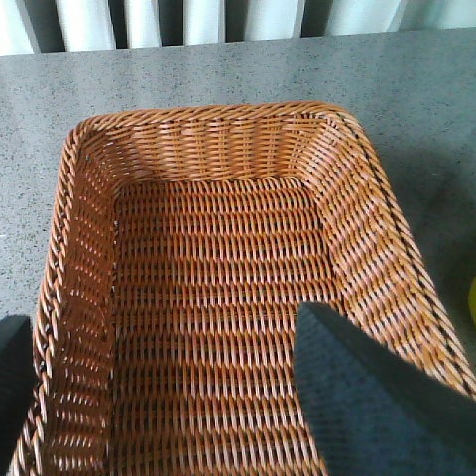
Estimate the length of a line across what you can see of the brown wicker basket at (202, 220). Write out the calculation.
Real span ≈ 24.4 cm
Opposite edges: (42, 289), (433, 287)
Span in the image = √((433 − 42)² + (289 − 287)²) = 391 px
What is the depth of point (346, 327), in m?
0.098
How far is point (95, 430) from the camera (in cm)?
30.2
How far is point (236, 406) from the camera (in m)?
0.317
